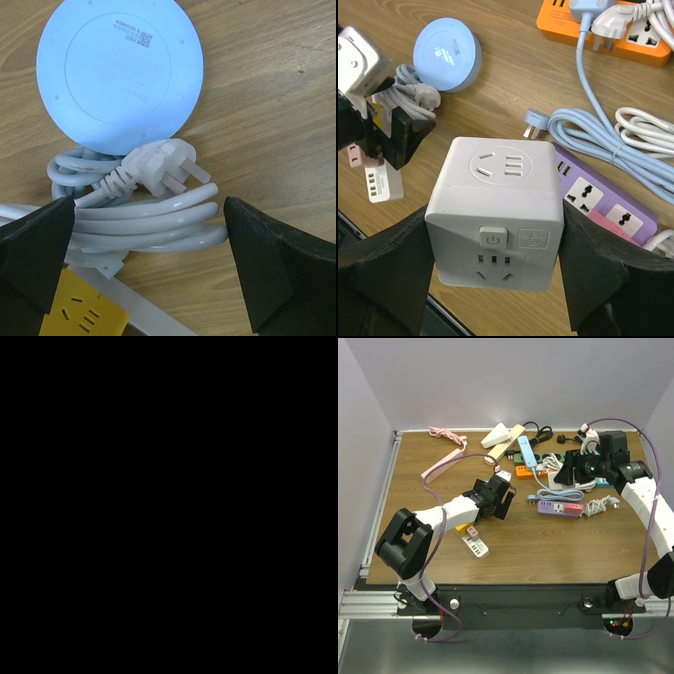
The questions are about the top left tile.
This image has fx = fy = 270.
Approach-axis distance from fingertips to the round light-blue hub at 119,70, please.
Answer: Looks like 7 cm.
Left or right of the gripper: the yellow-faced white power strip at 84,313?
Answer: Left, judging by the image.
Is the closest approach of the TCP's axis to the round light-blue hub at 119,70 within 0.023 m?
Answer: No
